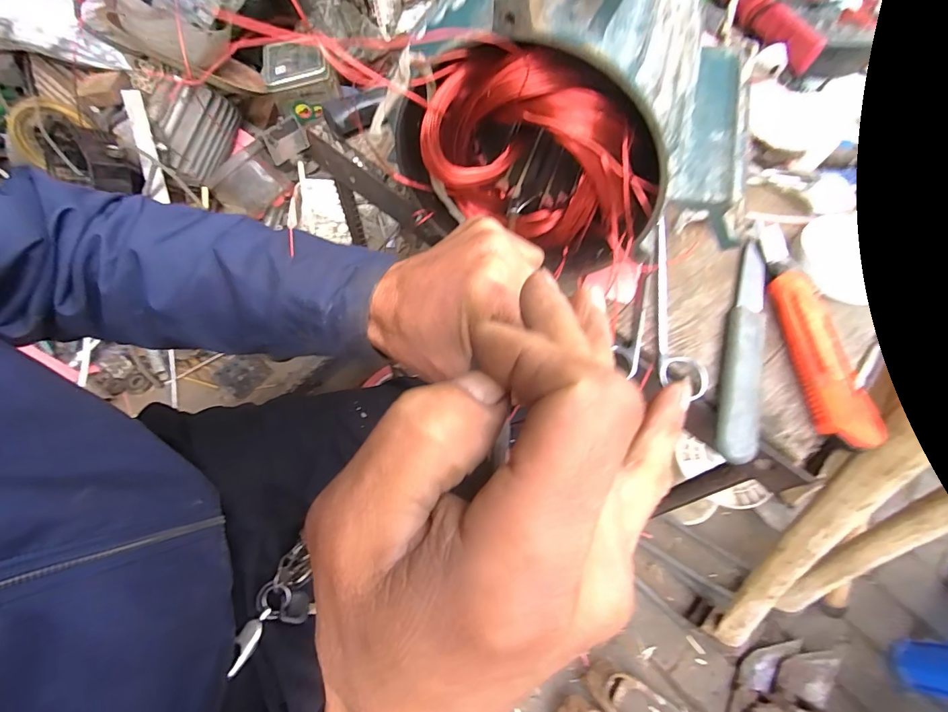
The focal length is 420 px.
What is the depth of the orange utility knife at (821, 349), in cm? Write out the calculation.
Edge pixels: (754, 225), (868, 450)
True span parallel to the image plane ≈ 18.5 cm
Span in pixels = sqrt((868 - 754)^2 + (450 - 225)^2) = 252 px
Distance from the camera = focal length * true span / span in pixels = 420 * 18.5 / 252 = 30.8 cm
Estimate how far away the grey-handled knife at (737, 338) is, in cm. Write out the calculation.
Edge pixels: (749, 239), (735, 465)
True span parallel to the image plane ≈ 16.3 cm
Span in pixels = sqrt((749 - 735)^2 + (465 - 239)^2) = 226 px
Distance from the camera = focal length * true span / span in pixels = 420 * 16.3 / 226 = 30.3 cm
